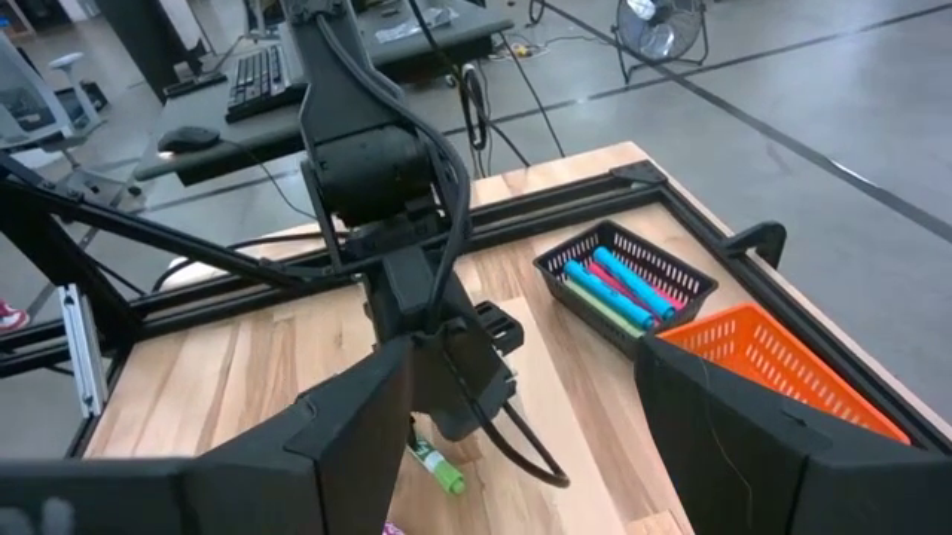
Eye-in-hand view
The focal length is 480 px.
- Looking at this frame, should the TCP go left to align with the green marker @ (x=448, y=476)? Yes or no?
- Yes.
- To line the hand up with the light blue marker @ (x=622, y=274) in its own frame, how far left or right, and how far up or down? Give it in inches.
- Right by 6 in; down by 5 in.
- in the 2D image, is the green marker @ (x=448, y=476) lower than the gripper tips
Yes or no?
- Yes.
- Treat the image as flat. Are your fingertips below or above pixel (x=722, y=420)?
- Above.
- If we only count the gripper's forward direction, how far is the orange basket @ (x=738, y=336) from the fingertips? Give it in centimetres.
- Roughly 29 cm.
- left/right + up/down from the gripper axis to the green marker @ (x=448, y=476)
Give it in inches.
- Left by 1 in; down by 10 in.
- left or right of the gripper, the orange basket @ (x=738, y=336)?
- Right.
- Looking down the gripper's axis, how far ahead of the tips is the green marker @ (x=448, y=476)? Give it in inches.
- Roughly 9 in.
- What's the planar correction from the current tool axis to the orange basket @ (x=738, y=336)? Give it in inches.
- Right by 9 in; down by 6 in.
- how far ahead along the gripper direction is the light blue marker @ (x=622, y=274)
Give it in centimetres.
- Roughly 39 cm.
